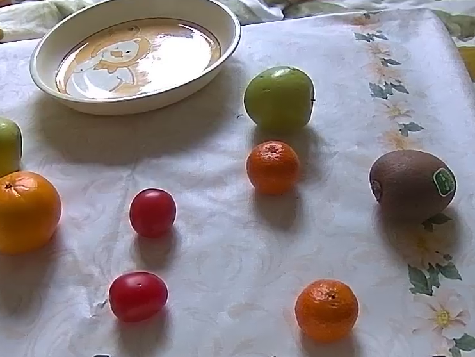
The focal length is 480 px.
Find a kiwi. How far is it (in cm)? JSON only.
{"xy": [411, 184], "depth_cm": 29.6}
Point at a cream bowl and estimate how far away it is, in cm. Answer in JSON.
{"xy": [187, 8], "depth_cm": 44.5}
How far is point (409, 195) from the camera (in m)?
0.298
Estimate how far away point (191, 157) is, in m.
0.352
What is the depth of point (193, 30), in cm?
44.3
